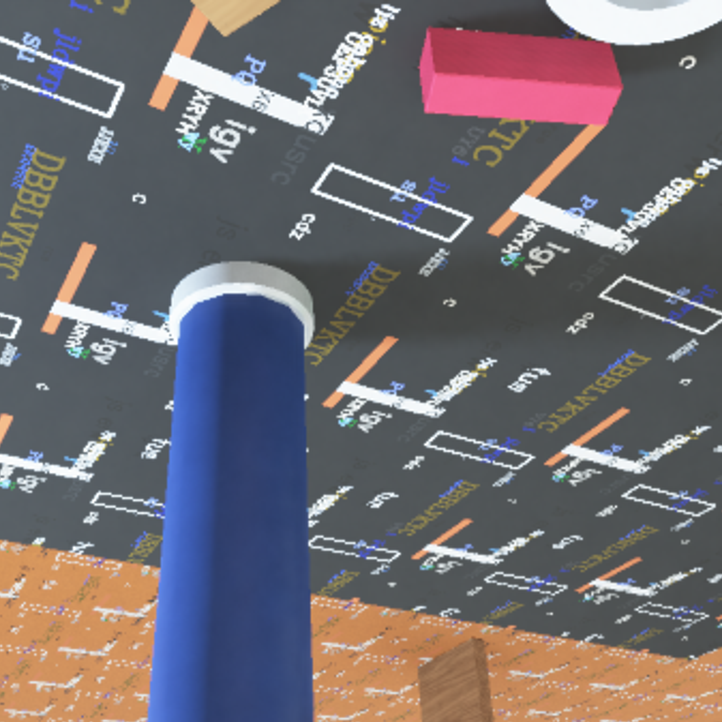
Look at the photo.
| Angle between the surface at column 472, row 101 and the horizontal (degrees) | 0 |
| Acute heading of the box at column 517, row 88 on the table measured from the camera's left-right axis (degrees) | 8 |
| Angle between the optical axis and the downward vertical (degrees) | 55 |
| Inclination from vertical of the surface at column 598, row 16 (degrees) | 90 |
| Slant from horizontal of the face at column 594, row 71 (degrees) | 90 |
